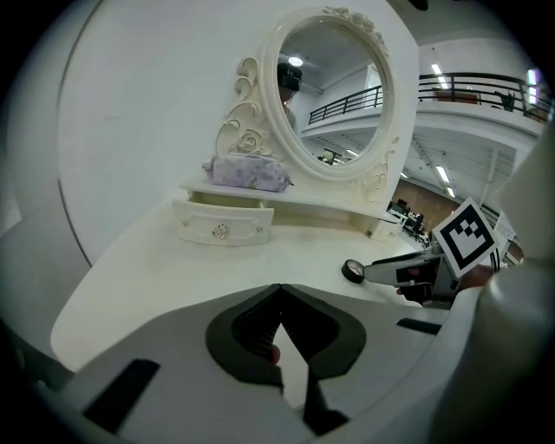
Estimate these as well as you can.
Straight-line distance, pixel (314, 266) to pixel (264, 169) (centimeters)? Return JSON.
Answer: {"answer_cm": 21.0}
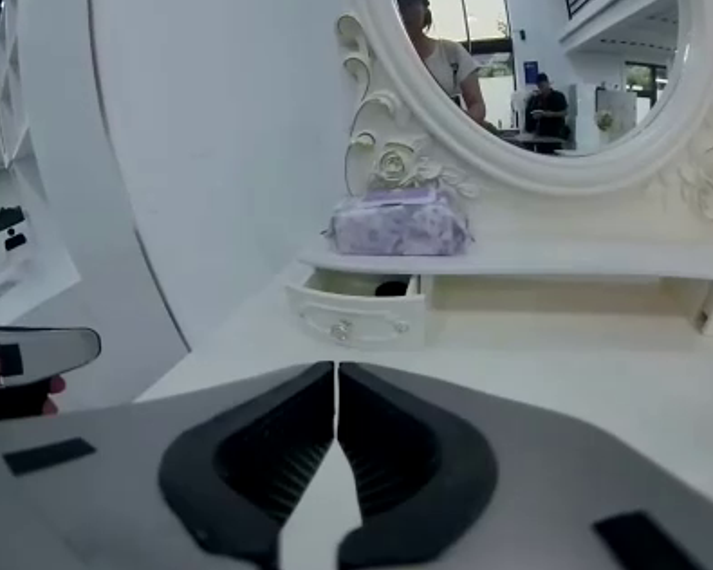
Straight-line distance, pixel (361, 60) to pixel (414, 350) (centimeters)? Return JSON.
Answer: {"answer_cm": 38.4}
